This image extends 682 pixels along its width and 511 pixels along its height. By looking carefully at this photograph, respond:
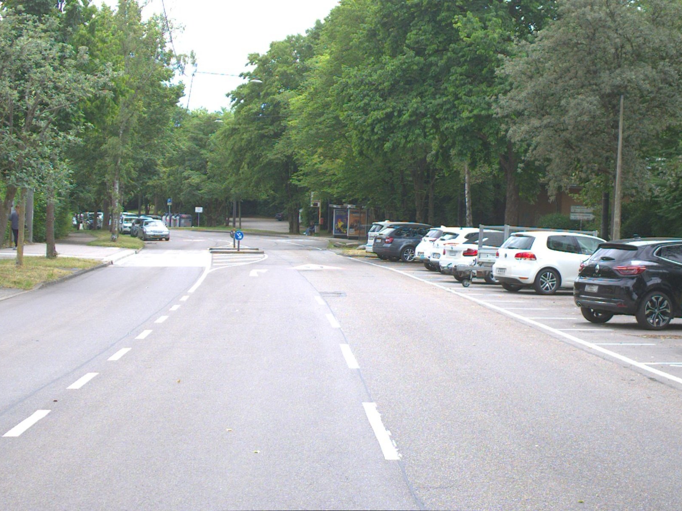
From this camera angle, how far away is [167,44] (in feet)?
256

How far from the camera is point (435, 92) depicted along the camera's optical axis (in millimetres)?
54719

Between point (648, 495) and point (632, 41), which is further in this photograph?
point (632, 41)

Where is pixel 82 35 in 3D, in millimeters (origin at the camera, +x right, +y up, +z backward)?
(-6693, 5661, -37804)

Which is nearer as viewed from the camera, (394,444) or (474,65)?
(394,444)

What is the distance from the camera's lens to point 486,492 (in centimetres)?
857

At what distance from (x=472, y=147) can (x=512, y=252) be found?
19.1 metres

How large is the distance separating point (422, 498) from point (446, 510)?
0.41m

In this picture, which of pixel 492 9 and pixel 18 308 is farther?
pixel 492 9

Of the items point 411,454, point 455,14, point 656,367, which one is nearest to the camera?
point 411,454

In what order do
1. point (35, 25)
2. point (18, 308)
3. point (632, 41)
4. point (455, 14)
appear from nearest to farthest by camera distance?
point (18, 308) < point (35, 25) < point (632, 41) < point (455, 14)

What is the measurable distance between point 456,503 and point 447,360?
8.65 metres

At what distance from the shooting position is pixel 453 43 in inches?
2439

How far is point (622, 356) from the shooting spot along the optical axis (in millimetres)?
17733

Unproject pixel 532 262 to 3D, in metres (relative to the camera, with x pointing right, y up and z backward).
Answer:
(4.41, -0.16, -33.74)

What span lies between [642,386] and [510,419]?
3143 mm

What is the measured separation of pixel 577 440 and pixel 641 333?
11698 millimetres

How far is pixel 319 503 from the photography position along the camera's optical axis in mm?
8079

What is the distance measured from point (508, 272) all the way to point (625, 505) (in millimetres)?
26459

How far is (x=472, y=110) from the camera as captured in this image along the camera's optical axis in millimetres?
53255

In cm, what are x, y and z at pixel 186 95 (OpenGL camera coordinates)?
(-808, 835, -7655)

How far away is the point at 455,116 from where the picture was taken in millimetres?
53285

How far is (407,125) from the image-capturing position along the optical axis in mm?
57555
